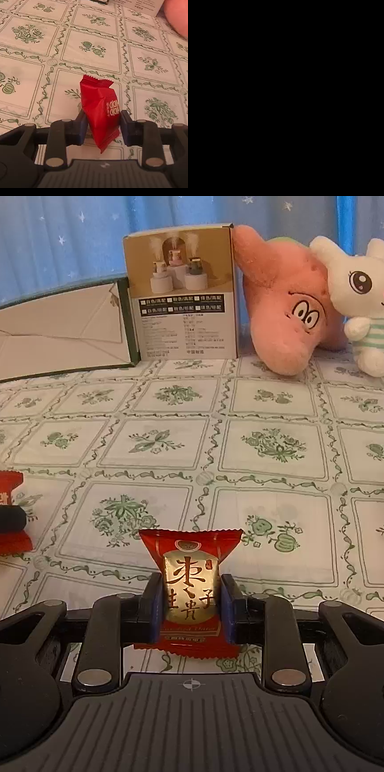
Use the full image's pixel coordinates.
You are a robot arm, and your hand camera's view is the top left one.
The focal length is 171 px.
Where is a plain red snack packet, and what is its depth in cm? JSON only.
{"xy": [101, 110], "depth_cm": 13.3}
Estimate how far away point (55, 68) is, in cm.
21.1
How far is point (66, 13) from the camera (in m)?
0.300
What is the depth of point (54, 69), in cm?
20.9
